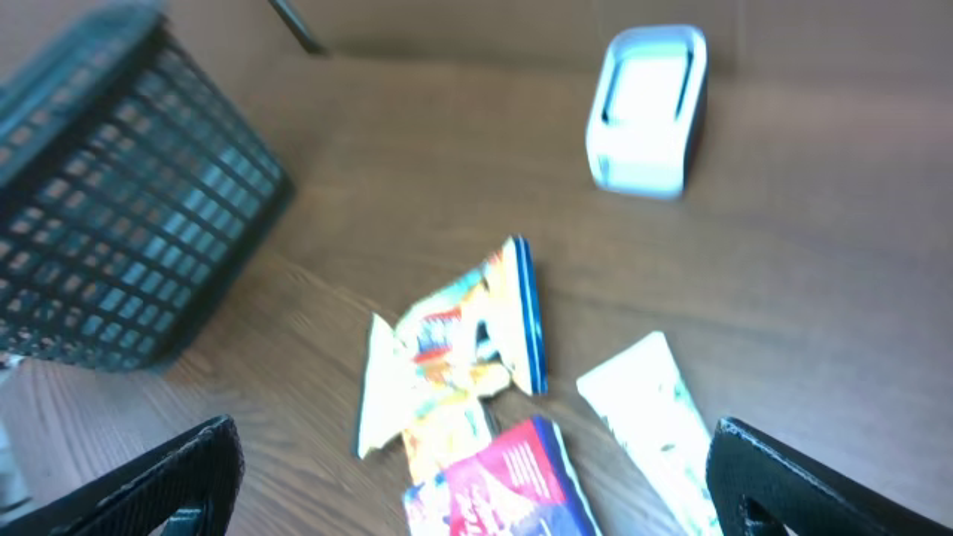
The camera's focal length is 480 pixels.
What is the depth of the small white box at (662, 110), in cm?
44.0
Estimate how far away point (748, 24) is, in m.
0.45
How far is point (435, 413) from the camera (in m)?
0.40
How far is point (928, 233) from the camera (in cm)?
34.9
